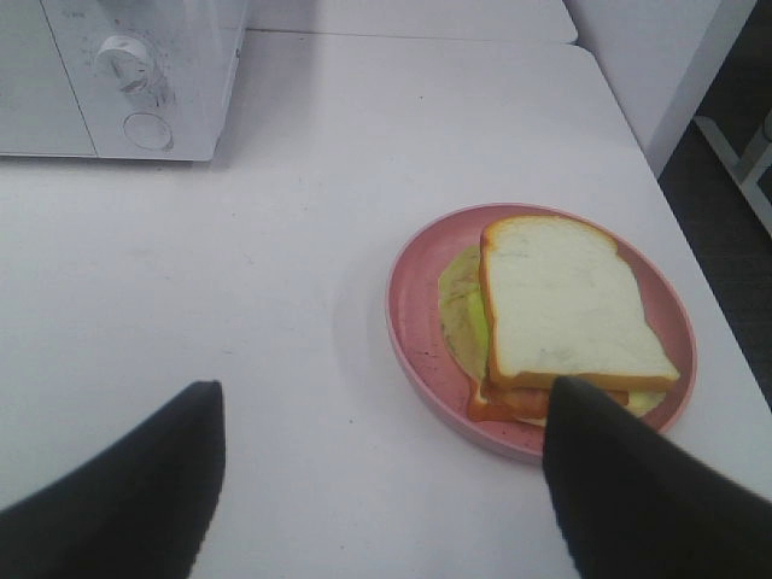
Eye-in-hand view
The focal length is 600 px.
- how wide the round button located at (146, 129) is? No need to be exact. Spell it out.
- thirty-five millimetres
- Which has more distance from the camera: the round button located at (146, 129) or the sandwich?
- the round button
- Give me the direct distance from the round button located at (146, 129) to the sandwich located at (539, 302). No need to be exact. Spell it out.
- three hundred twenty-seven millimetres
